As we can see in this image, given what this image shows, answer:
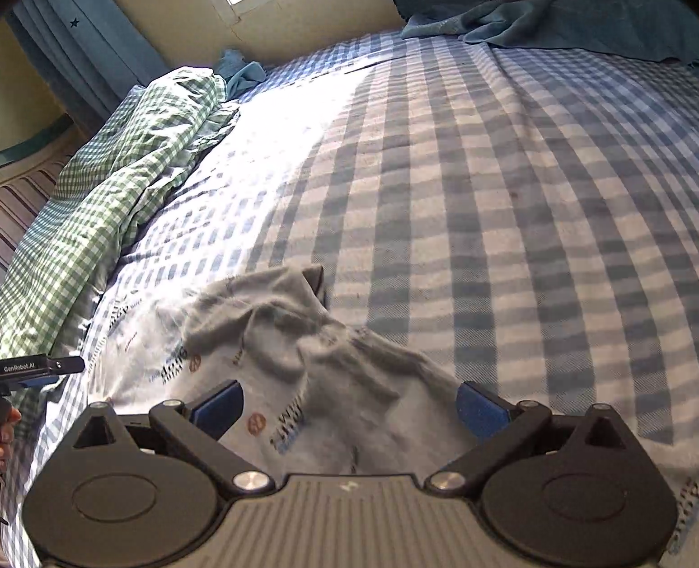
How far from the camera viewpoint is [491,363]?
7.73 inches

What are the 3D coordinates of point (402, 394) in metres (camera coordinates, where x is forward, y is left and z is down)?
(0.194, -0.032, 0.066)

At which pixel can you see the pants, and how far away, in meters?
(300, 364), 0.238 meters

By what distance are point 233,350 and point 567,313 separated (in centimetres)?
26.1

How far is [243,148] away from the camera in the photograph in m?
0.552

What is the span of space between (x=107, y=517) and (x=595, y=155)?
0.413m

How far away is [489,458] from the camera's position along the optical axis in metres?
0.060

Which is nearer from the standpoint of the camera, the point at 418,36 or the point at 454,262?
the point at 454,262

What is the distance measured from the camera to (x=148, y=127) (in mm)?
528

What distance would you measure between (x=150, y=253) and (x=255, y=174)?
0.206 meters

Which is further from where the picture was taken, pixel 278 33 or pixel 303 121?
pixel 278 33

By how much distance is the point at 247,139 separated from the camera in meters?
0.576

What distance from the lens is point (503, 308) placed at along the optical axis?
0.215 meters

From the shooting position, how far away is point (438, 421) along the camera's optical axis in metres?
0.183

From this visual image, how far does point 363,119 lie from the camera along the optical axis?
1.479 ft

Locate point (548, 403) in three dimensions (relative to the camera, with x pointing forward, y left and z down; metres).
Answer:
(0.167, -0.120, 0.070)

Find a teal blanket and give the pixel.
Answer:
(549, 21)

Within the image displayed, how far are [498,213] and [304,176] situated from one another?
243 mm

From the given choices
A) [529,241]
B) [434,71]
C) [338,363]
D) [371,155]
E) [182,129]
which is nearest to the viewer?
[338,363]
